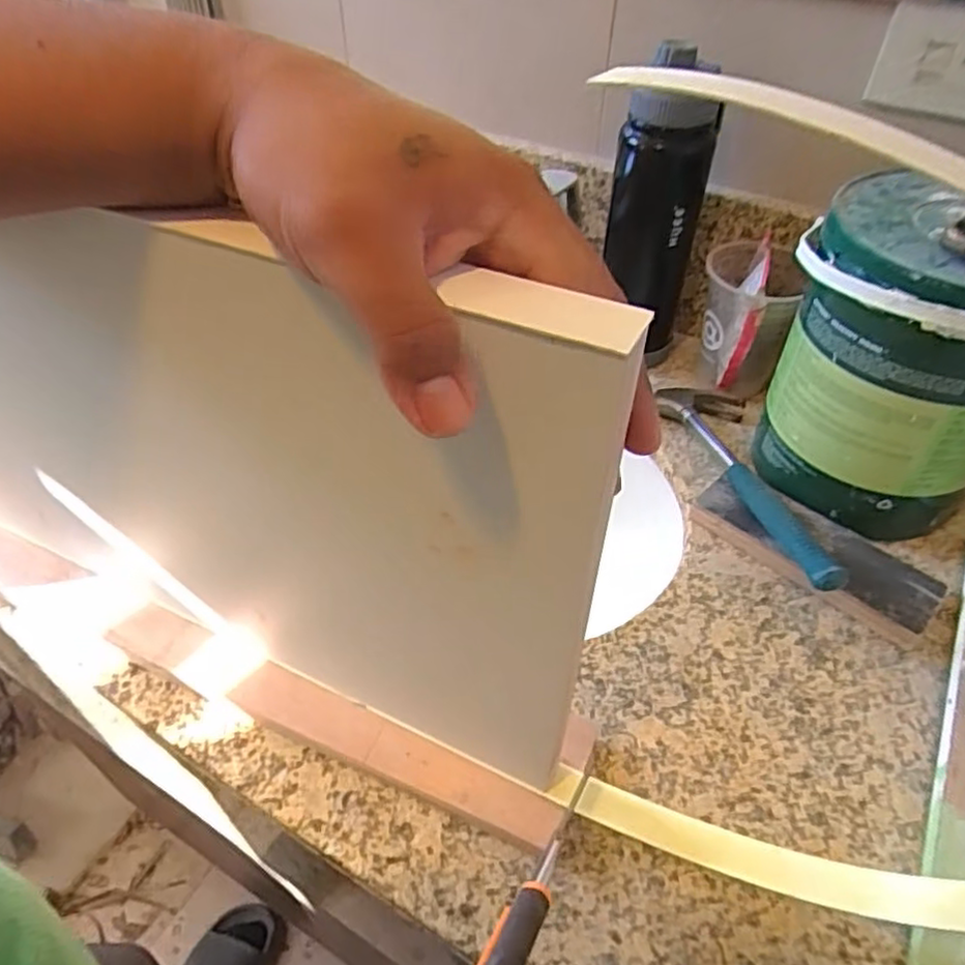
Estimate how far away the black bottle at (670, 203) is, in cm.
60.6
